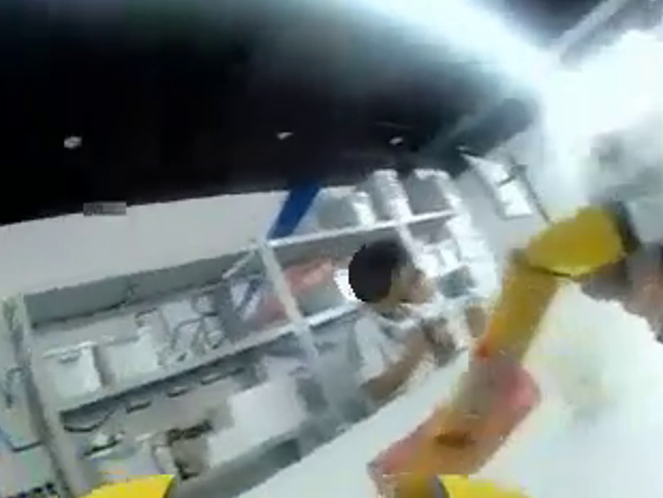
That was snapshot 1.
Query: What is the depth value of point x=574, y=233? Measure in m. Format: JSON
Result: {"result_m": 0.17}
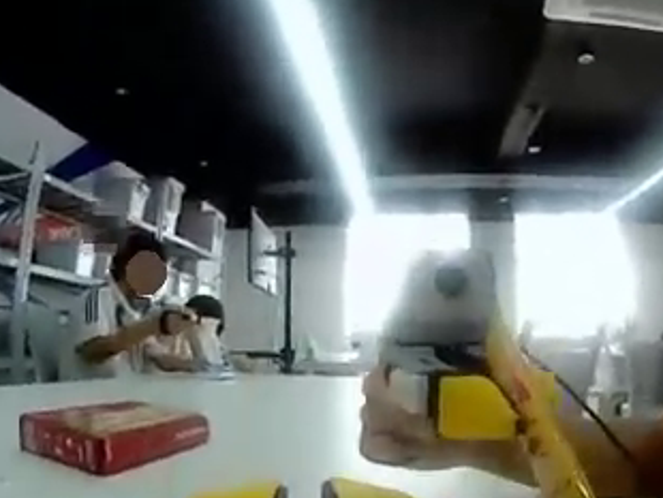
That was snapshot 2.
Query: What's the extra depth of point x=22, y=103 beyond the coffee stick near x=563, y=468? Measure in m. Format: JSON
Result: {"result_m": 2.60}
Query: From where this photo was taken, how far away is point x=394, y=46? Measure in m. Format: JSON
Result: {"result_m": 2.83}
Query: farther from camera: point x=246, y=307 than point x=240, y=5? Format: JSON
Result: {"result": true}
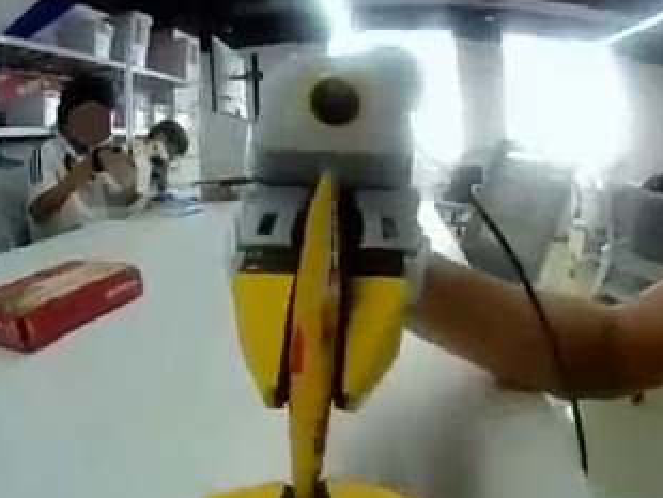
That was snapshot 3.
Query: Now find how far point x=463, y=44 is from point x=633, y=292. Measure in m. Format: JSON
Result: {"result_m": 3.75}
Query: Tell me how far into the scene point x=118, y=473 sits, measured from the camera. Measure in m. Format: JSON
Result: {"result_m": 0.25}
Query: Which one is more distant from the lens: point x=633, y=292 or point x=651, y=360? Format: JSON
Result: {"result": "point x=633, y=292"}
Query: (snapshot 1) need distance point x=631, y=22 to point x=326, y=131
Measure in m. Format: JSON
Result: {"result_m": 3.47}
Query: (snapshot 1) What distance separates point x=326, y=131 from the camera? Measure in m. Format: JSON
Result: {"result_m": 3.68}
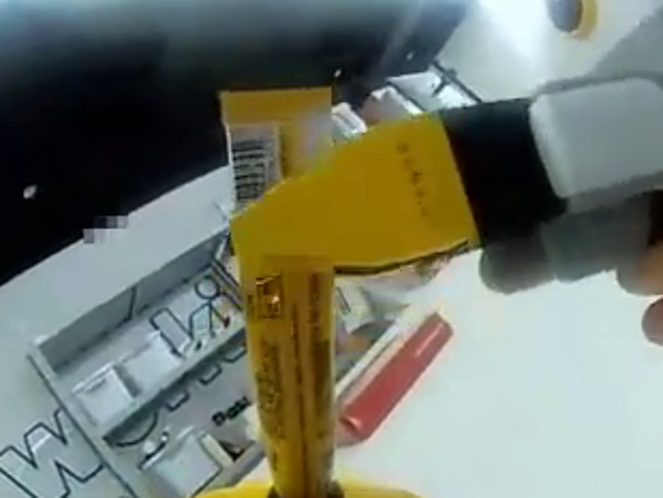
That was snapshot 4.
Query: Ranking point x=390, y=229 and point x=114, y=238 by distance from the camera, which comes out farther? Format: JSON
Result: {"result": "point x=114, y=238"}
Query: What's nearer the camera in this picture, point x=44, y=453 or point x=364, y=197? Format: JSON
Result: {"result": "point x=364, y=197"}
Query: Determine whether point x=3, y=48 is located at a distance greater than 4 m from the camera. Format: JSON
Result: {"result": false}
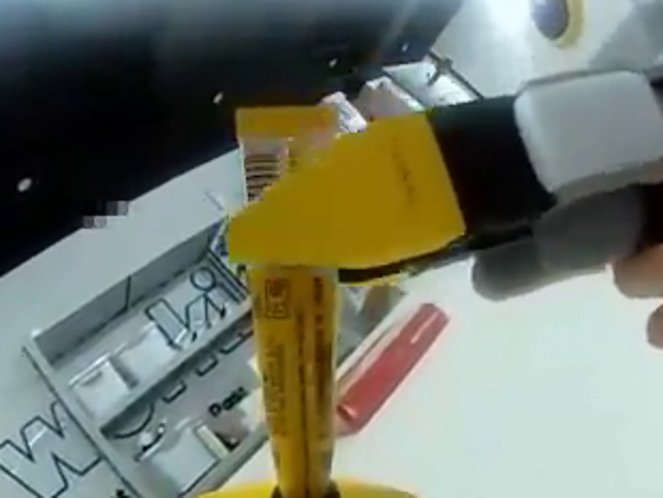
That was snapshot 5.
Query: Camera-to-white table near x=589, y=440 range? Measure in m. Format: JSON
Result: {"result_m": 0.19}
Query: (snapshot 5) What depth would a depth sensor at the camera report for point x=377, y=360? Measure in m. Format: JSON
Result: {"result_m": 0.63}
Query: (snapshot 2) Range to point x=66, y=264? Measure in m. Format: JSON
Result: {"result_m": 2.69}
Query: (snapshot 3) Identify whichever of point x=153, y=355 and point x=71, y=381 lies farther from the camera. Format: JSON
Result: {"result": "point x=153, y=355"}
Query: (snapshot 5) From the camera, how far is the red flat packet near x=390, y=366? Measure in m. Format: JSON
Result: {"result_m": 0.63}
